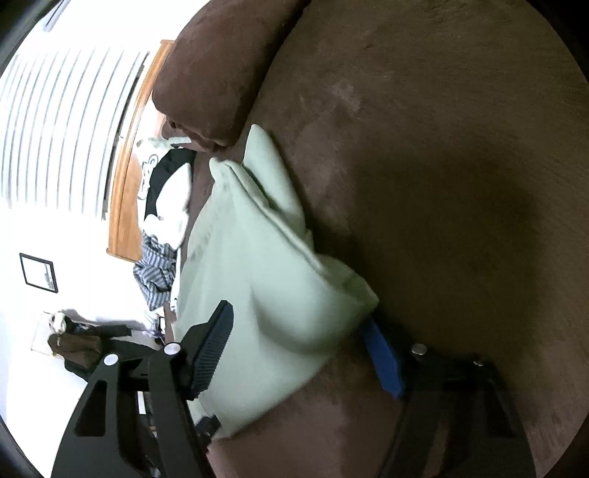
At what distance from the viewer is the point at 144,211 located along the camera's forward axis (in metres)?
1.033

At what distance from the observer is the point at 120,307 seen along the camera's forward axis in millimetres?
1520

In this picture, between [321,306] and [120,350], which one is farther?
[120,350]

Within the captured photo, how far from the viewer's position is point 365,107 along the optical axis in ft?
0.363

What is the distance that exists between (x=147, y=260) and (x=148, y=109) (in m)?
0.901

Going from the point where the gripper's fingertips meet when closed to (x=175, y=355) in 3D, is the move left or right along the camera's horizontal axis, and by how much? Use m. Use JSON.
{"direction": "left", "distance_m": 0.044}

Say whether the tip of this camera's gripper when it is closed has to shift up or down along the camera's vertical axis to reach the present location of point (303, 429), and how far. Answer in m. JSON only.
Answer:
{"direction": "down", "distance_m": 0.097}

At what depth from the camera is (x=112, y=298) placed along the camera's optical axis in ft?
4.712

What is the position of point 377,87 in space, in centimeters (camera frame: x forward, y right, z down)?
(10.3, 4.9, -9.2)

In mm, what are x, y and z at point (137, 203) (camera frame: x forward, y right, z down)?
(1140, -961, -255)

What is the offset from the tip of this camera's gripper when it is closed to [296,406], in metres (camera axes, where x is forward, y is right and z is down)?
(0.006, 0.001, 0.081)

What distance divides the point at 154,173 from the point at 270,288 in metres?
1.161

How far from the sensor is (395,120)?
9.3 centimetres

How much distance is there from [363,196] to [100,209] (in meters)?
1.661

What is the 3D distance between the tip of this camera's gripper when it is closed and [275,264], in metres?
0.028

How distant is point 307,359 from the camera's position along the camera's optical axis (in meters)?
0.113

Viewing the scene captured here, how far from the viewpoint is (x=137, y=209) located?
3.810ft

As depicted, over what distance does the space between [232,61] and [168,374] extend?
0.370 m

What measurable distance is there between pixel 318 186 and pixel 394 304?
87 millimetres

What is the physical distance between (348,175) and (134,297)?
204.8 centimetres

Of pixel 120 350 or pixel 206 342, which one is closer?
pixel 206 342

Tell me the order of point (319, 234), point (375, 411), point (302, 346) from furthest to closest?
point (319, 234)
point (302, 346)
point (375, 411)

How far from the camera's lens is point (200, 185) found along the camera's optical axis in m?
0.618

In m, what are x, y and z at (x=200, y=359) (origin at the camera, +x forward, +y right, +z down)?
(0.071, -0.035, 0.043)

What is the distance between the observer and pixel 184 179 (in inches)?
32.43

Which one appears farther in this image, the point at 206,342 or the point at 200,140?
the point at 200,140

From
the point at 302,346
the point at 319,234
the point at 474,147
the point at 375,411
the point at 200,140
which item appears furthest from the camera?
the point at 200,140
